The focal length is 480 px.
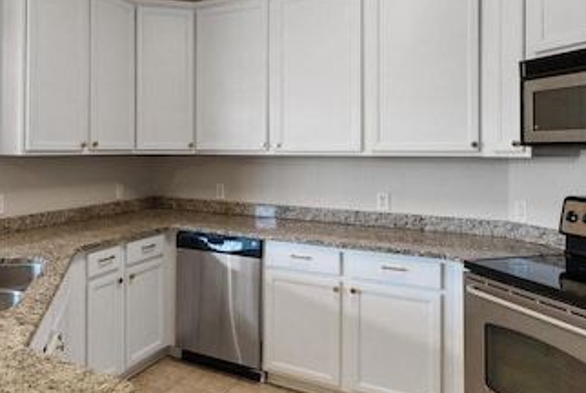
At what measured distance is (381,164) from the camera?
316cm

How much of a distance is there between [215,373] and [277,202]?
119cm

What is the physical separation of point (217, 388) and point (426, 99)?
2038 mm

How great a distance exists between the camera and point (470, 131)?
268cm

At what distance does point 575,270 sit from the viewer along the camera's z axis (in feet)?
7.20

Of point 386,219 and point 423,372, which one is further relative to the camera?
point 386,219

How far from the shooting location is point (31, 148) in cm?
236

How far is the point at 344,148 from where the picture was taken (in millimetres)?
2942

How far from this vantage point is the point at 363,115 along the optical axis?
2.89 m

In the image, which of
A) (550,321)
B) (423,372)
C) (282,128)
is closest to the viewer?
(550,321)

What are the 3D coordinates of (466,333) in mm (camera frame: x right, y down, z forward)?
(738, 591, 2335)

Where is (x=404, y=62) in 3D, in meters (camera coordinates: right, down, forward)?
(0.61, -0.77, 2.76)

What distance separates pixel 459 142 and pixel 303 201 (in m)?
1.10

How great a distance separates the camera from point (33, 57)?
7.58 feet

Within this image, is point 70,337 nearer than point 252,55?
Yes

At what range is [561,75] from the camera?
2210 millimetres

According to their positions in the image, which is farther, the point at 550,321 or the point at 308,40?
the point at 308,40

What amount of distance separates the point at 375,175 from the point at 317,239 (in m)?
0.72

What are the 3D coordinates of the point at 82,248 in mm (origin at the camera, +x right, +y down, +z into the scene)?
(-1069, 259, 2296)

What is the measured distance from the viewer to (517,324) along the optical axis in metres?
2.08

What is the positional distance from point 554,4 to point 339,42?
108 cm

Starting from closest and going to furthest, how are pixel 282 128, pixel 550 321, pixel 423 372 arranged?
1. pixel 550 321
2. pixel 423 372
3. pixel 282 128

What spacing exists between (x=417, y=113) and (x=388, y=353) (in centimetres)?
129
